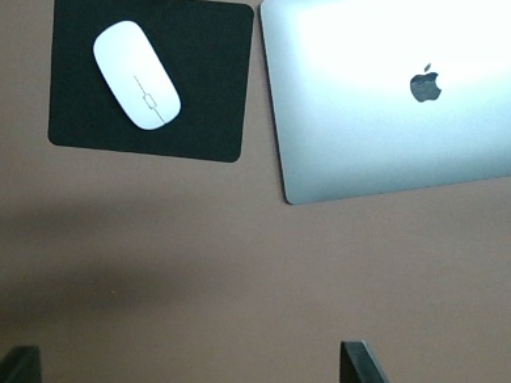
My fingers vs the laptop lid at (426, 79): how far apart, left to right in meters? 0.211 metres right
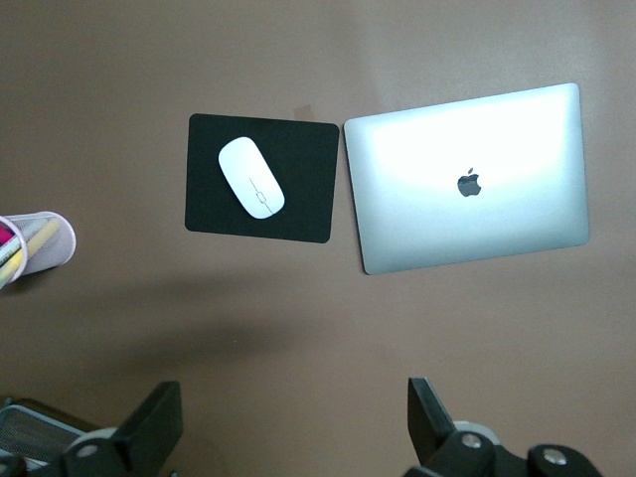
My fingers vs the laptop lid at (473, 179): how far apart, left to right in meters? 0.211 metres right
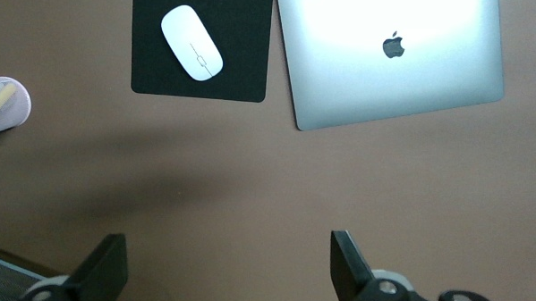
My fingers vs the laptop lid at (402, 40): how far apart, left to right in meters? 0.224 metres right
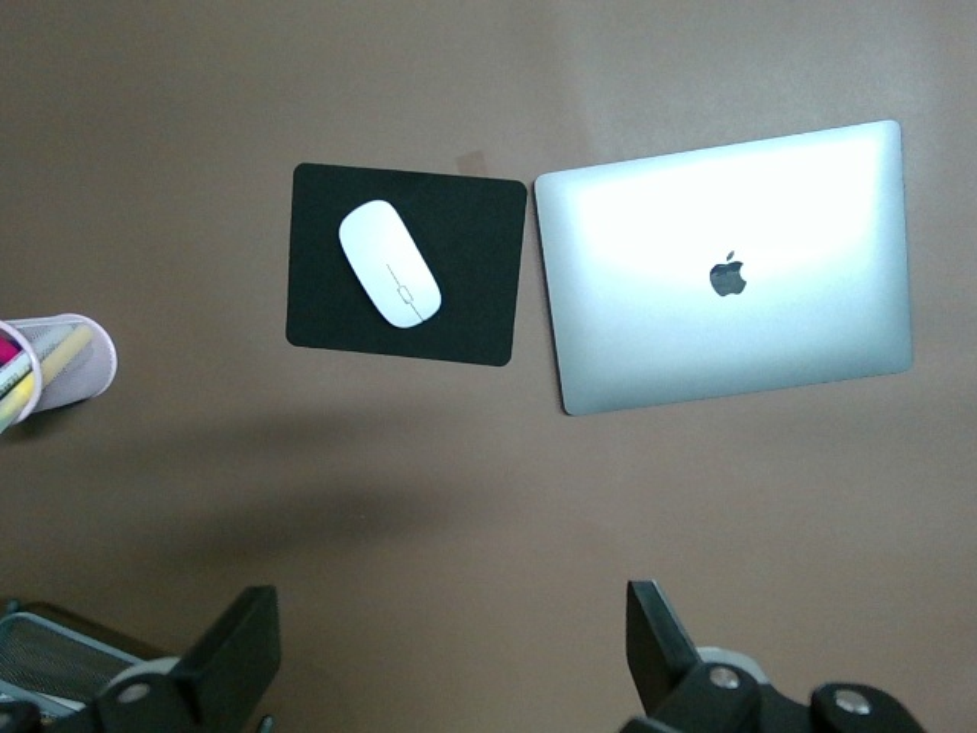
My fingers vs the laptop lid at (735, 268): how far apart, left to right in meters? 0.216 metres right
